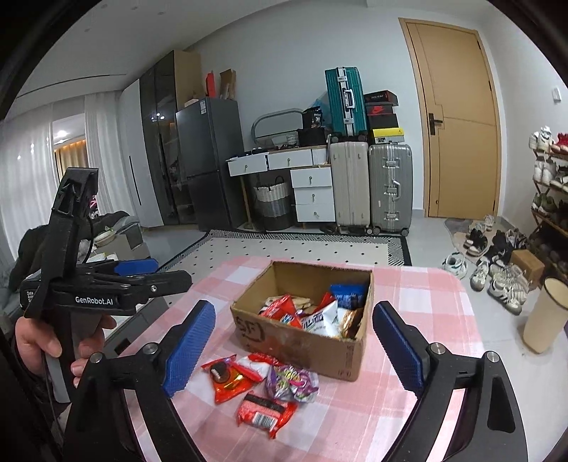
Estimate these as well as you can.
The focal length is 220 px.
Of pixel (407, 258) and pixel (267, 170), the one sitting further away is pixel (267, 170).
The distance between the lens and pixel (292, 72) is 1.82 m.
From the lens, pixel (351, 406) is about 0.24 m away.
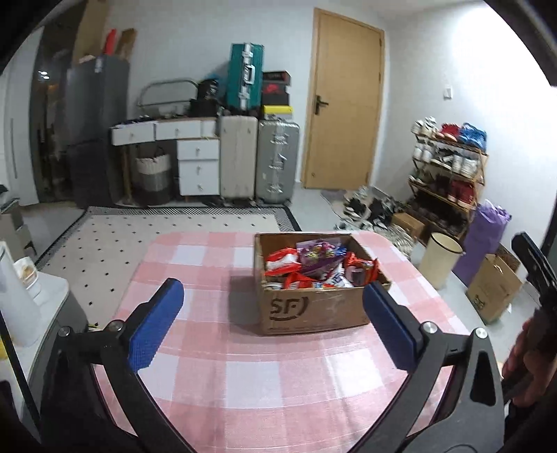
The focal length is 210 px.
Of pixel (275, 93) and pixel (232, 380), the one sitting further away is pixel (275, 93).
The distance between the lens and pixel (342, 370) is 0.26 m.
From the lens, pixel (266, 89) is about 1.68 m away.
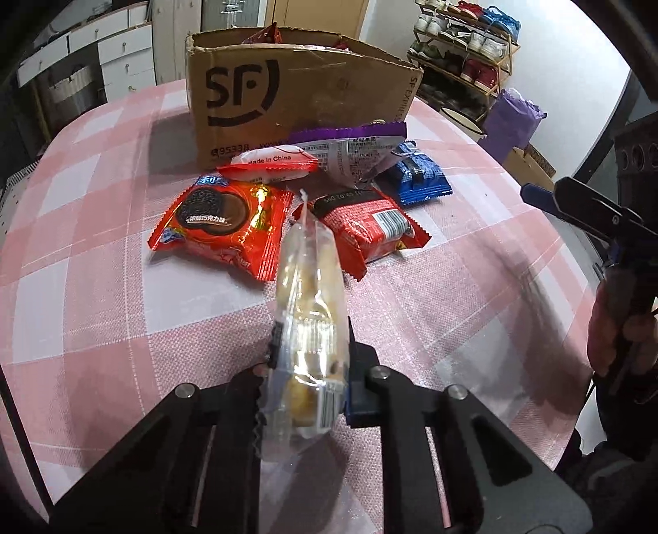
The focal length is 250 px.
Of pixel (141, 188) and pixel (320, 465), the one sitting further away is pixel (141, 188).
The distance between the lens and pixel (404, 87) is 0.19 m.
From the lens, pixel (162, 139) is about 0.22 m away.
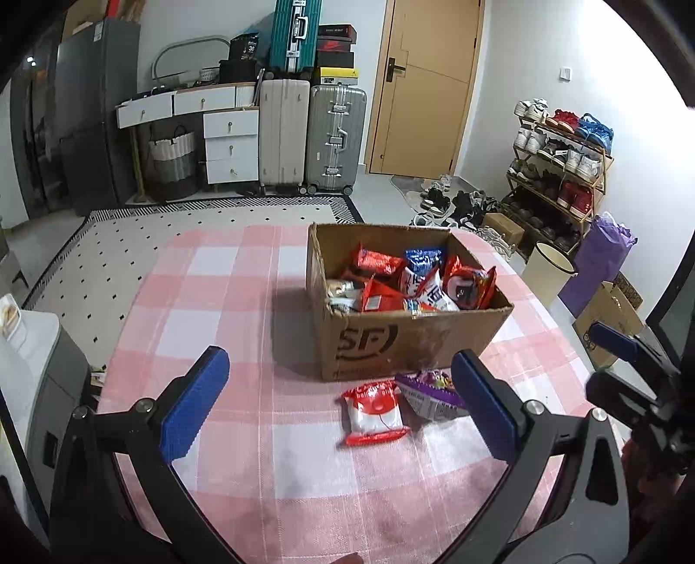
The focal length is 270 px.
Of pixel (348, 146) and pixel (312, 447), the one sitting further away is pixel (348, 146).
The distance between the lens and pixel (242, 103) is 1.34 m.
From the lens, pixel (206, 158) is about 1.49 m away.
